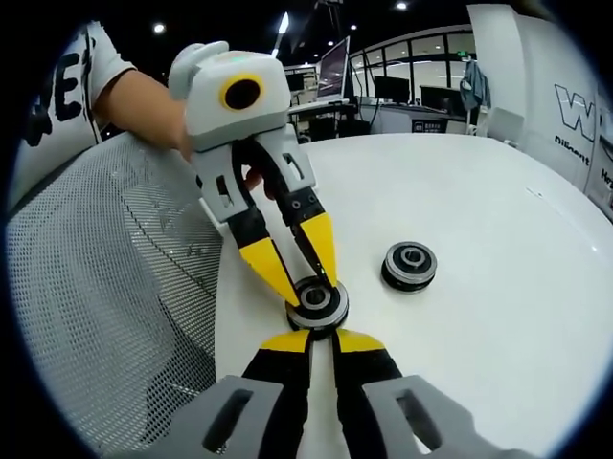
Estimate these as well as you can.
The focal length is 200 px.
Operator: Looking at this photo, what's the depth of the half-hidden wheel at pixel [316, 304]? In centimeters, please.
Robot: 12.3 cm
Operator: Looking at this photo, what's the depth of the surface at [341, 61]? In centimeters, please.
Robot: 48.4 cm
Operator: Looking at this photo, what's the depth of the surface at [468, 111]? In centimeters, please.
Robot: 140.4 cm
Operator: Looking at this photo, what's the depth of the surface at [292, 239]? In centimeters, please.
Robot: 21.1 cm
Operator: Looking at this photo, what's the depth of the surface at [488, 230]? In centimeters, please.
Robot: 17.8 cm
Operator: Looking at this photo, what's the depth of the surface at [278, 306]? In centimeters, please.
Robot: 14.8 cm
